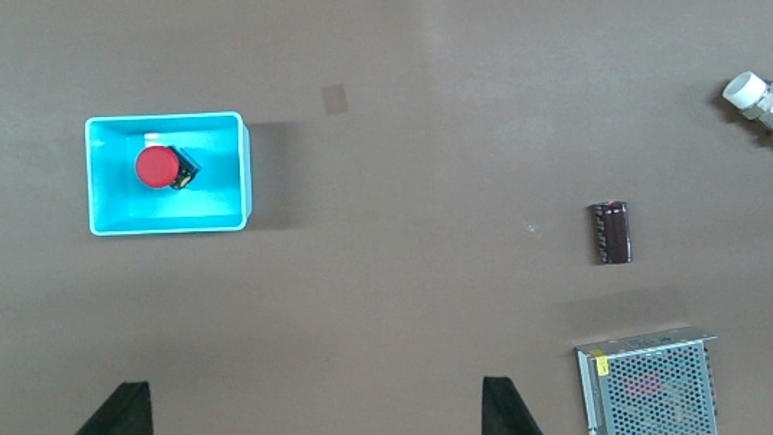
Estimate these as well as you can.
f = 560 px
What translation, sideways and vertical only, points the jaws at the cyan box near x=240, y=166 (cm)?
9.7 centimeters to the left and 4.4 centimeters up
Please estimate how far the cyan box near x=240, y=166 lies ahead of the gripper tips along its pointing axis. [cm]
35.9 centimeters
State the distance between the gripper fingertips and the red button near x=158, y=166. [cm]
37.9 centimeters
